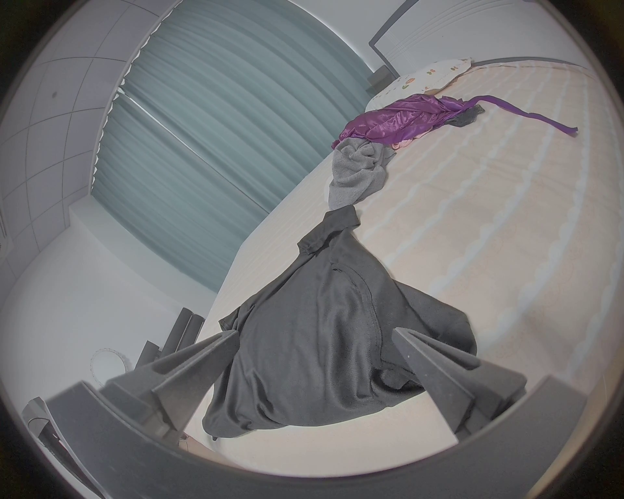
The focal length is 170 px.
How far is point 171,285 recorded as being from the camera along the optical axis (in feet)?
6.307

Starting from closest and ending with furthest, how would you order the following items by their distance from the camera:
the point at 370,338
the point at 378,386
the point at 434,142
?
the point at 378,386 → the point at 370,338 → the point at 434,142

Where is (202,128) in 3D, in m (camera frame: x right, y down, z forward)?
(-1.019, -1.138, 1.195)

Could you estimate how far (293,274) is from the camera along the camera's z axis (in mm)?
395

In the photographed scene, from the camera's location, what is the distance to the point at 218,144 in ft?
4.265

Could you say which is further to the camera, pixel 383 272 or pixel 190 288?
pixel 190 288

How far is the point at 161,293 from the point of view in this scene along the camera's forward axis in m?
1.764

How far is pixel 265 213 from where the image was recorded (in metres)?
1.747

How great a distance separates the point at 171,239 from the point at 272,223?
5.966 ft

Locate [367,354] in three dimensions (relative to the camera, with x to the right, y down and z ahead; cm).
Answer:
(5.8, 10.8, 15.3)

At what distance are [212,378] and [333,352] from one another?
0.507 feet

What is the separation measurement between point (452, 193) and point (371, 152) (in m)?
0.241

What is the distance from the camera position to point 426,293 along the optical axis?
15.9cm

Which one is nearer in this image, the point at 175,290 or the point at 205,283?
the point at 175,290

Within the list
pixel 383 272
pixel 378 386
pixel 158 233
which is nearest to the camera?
pixel 378 386

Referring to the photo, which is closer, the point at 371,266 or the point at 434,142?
the point at 371,266

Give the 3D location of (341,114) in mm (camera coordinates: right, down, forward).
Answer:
(269, -1206, 1239)

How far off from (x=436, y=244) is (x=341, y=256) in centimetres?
14.7

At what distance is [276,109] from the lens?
3.894 ft

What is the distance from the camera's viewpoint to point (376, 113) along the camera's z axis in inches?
15.34

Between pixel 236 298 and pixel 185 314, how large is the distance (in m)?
2.009

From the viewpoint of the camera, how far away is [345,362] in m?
0.167

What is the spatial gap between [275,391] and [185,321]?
244.1 centimetres
